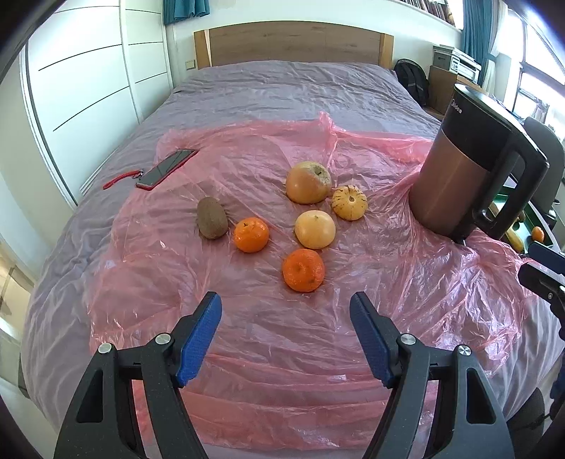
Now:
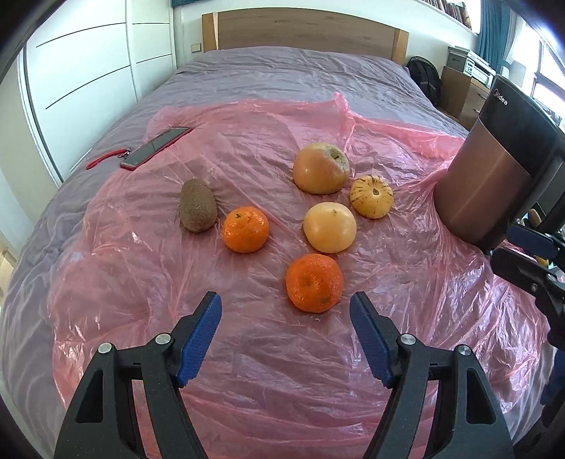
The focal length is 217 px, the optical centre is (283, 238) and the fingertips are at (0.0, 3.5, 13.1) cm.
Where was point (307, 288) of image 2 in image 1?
[297, 273]
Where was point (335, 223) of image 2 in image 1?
[317, 226]
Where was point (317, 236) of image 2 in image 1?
[304, 237]
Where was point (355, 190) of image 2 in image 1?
[335, 199]
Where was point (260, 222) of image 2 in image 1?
[262, 229]
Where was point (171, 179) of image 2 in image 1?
[186, 198]
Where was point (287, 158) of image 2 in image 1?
[281, 175]
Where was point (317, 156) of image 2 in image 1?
[303, 175]
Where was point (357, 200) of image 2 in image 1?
[337, 207]
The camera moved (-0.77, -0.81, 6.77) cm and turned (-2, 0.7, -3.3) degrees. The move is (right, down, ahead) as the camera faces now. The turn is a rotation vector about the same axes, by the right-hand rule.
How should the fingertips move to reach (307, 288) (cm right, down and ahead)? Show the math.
In image 1: (297, 273)
Lens distortion: small
Corrected for the turn = (297, 273) rotated by (2, -0.7, 3.3) degrees = (292, 266)
Parallax in y = 266 − 288 = -22 px
Pixels from centre = 266 − 238 = 28 px
Depth = (focal length × move down − pixels from centre × move ahead) / parallax = (217 × (-0.81) − 28 × 6.77) / (-22) = (-175.77 − 189.56) / (-22) = -365.33 / (-22) = 16.6 cm
Right of the camera = (x − centre x) × depth / focal length = (307 − 283) × 16.6 / 217 = 1.8 cm
Down from the camera = (y − centre y) × depth / focal length = (288 − 238) × 16.6 / 217 = 3.8 cm
From the fingertips = (right, down, depth) − fingertips = (1.8, 3.8, 16.6) − (0.0, 3.5, 13.1) = (1.8, 0.3, 3.5) cm
Would closing now pinch that exact spot? no
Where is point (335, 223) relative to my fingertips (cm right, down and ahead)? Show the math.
In image 1: (317, 226)
Lens distortion: small
Corrected for the turn = (317, 226) rotated by (2, -0.7, 3.3) degrees = (315, 220)
Parallax in x = 315 − 335 = -20 px
Pixels from centre = 315 − 283 = 32 px
Depth = (focal length × move right − pixels from centre × move ahead) / parallax = (217 × (-0.77) − 32 × 6.77) / (-20) = (-167.09 − 216.64) / (-20) = -383.73 / (-20) = 19.2 cm
Right of the camera = (x − centre x) × depth / focal length = (335 − 283) × 19.2 / 217 = 4.6 cm
Down from the camera = (y − centre y) × depth / focal length = (223 − 238) × 19.2 / 217 = -1.3 cm
From the fingertips = (right, down, depth) − fingertips = (4.6, -1.3, 19.2) − (0.0, 3.5, 13.1) = (4.6, -4.8, 6.1) cm
Would closing now pinch that exact spot? no
